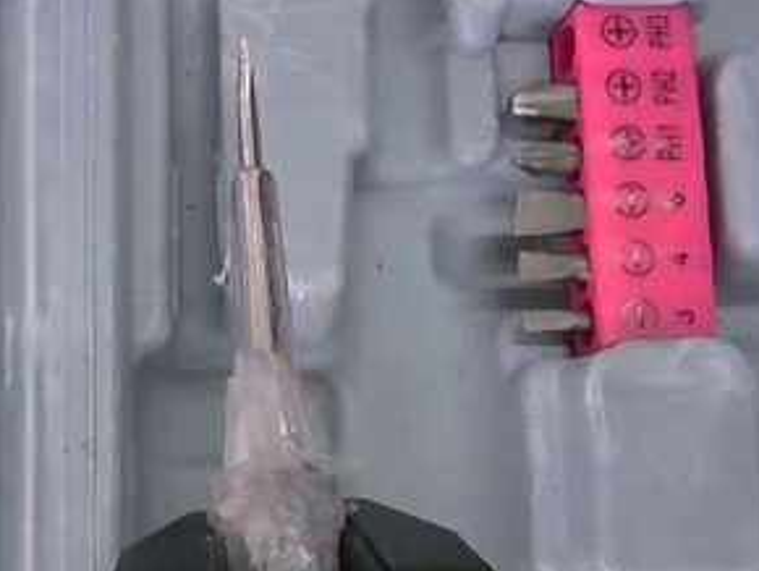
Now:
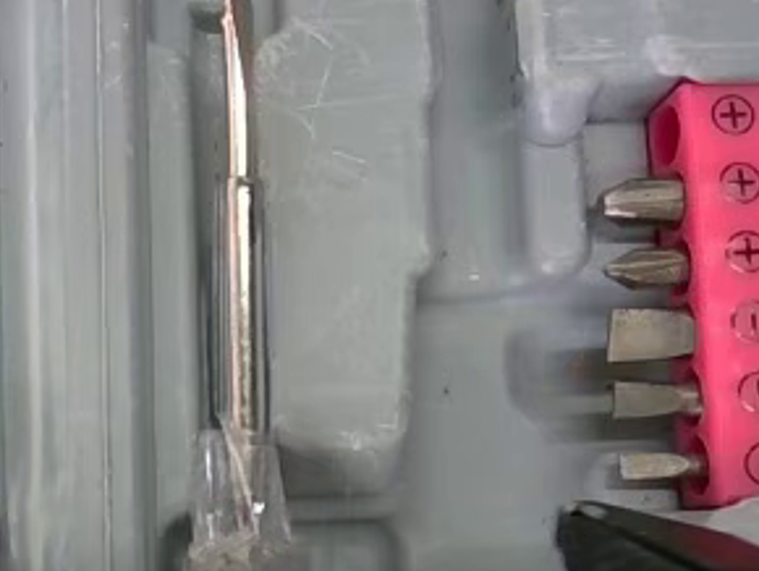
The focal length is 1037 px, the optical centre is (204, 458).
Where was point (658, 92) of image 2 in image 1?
[559, 14]
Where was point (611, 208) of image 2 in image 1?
[518, 107]
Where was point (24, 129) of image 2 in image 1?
[25, 21]
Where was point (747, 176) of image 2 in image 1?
[628, 81]
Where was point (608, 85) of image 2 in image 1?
[517, 4]
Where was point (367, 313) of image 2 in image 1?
[312, 183]
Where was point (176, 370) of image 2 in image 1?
[151, 222]
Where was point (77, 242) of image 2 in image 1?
[68, 115]
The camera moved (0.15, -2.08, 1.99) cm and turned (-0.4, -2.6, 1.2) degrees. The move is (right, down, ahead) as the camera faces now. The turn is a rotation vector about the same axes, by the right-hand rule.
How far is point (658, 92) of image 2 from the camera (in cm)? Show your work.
In image 1: (559, 14)
Lens distortion: small
Corrected for the turn = (559, 14) rotated by (0.4, 2.6, -1.2) degrees = (604, -10)
Disparity in y = -10 − 92 = -102 px
Pixels from centre = -10 − 458 = -468 px
Depth = (focal length × move down − pixels from centre × move ahead) ÷ disparity = (1037 × (-2.08) − (-468) × 1.99) ÷ (-102) = (-2156.96 − (-931.32)) ÷ (-102) = -1225.64 ÷ (-102) = 12.0 cm
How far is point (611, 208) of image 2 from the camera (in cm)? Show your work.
In image 1: (518, 107)
Lens distortion: small
Corrected for the turn = (518, 107) rotated by (0.4, 2.6, -1.2) degrees = (563, 87)
Disparity in y = 87 − 208 = -121 px
Pixels from centre = 87 − 458 = -371 px
Depth = (focal length × move down − pixels from centre × move ahead) ÷ disparity = (1037 × (-2.08) − (-371) × 1.99) ÷ (-121) = (-2156.96 − (-738.29)) ÷ (-121) = -1418.67 ÷ (-121) = 11.7 cm
